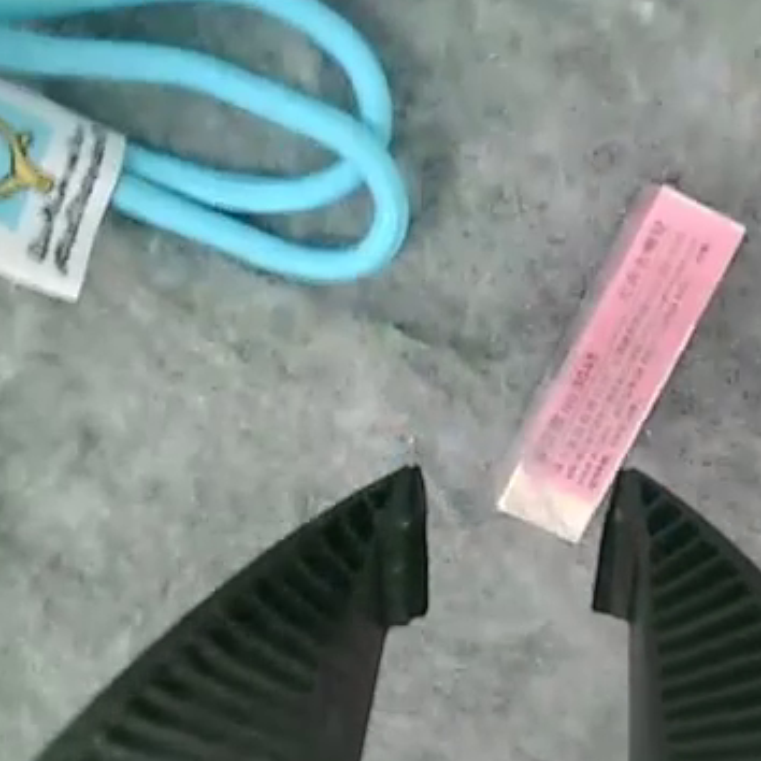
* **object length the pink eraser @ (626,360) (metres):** 0.06
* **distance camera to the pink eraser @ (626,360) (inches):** 6
